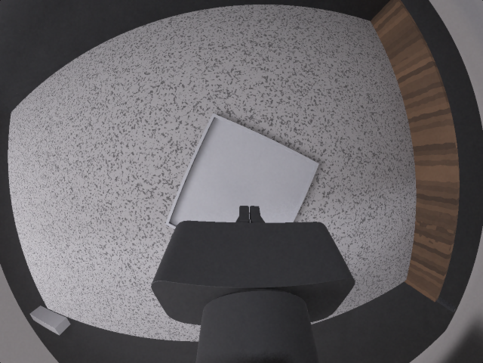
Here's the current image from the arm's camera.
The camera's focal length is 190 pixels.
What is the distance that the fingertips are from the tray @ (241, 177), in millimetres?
200 mm.
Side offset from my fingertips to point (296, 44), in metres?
Right by 0.134 m.
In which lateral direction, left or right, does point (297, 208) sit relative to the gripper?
Right.
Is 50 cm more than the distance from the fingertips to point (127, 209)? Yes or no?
Yes.
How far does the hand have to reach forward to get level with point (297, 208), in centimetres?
16.6 cm.
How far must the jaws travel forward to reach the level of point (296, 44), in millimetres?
328 mm.
